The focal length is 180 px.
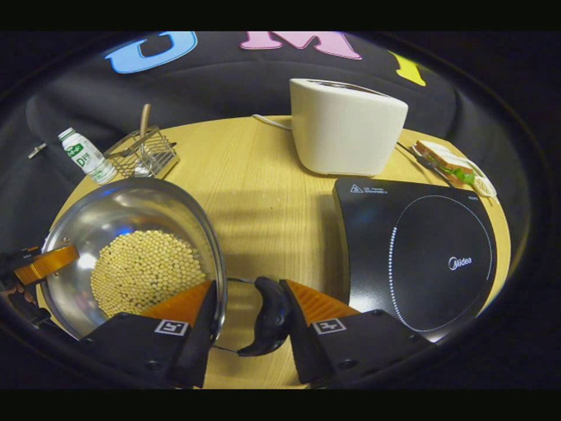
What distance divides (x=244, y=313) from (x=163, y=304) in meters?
0.085

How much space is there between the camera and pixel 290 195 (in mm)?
222

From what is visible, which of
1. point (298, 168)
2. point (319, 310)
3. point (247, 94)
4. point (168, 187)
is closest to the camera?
point (319, 310)

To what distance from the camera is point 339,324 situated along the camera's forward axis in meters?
0.063

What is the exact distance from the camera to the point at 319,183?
23.6 centimetres

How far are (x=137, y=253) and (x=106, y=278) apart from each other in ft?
0.236

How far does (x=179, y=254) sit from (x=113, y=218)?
0.382 feet

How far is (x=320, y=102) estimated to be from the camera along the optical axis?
5.95 inches

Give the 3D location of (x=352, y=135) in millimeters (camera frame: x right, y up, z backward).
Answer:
(89, 99, -173)

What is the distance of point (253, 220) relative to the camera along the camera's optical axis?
20.0 cm

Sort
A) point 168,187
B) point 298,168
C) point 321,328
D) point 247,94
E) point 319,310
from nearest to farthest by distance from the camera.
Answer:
1. point 321,328
2. point 319,310
3. point 168,187
4. point 298,168
5. point 247,94

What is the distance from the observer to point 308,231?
191mm

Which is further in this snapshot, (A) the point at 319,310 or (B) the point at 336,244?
(B) the point at 336,244

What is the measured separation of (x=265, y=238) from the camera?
186 mm

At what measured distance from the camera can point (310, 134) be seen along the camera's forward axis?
0.668ft

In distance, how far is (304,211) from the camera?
0.680 ft

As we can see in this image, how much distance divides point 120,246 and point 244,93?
0.605m

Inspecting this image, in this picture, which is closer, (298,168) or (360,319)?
(360,319)

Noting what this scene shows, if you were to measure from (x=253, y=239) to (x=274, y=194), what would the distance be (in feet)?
0.234

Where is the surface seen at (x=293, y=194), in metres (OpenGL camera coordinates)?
(0.017, 0.023, -0.222)

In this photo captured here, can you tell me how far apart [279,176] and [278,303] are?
0.189 metres

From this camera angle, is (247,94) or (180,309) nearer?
(180,309)

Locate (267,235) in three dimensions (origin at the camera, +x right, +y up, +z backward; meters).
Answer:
(-0.014, -0.031, -0.188)
